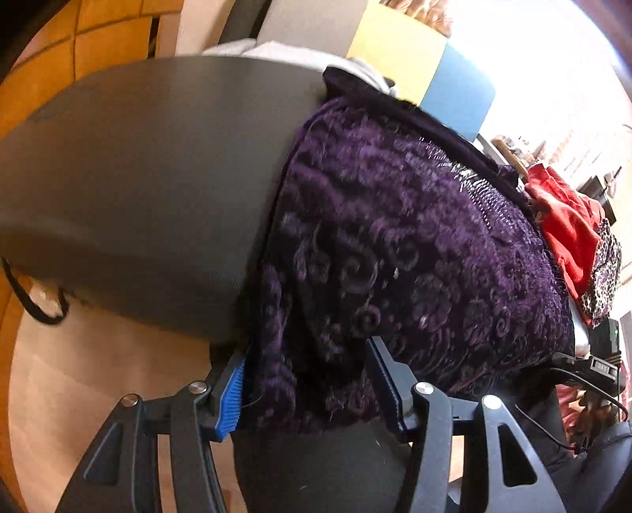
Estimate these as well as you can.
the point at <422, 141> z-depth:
0.269 m.
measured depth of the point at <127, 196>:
0.132 m.
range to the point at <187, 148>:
0.168 m.
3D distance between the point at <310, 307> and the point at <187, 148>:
0.168 m.
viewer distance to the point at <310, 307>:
0.122 m.
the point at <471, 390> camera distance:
0.142 m.
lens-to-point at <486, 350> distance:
0.142 m.
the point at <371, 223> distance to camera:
0.148 m.
